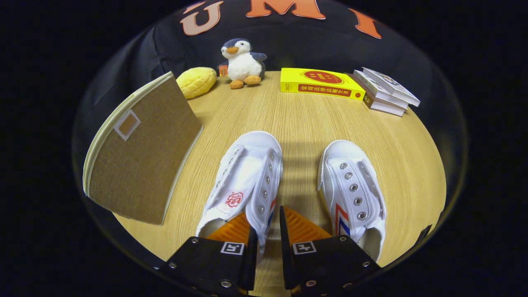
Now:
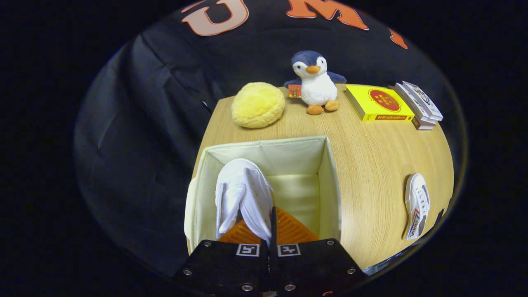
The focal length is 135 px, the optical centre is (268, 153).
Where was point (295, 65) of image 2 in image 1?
[221, 49]
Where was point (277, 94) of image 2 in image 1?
[205, 71]
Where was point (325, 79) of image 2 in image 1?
[246, 58]
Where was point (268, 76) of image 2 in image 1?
hidden
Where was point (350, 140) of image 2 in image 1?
[253, 104]
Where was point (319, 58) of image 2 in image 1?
[239, 41]
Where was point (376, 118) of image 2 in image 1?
[299, 88]
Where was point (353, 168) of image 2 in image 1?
[239, 125]
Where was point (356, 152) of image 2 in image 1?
[252, 113]
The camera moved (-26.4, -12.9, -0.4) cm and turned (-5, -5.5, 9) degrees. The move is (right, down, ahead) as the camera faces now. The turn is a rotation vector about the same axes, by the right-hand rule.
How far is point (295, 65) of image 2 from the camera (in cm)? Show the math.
Same point in image 1: (221, 49)
Lens distortion: too large to triangulate
Depth ≈ 28.4 cm
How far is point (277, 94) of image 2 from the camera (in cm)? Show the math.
Same point in image 1: (205, 71)
Lens distortion: too large to triangulate
Depth ≈ 34.5 cm
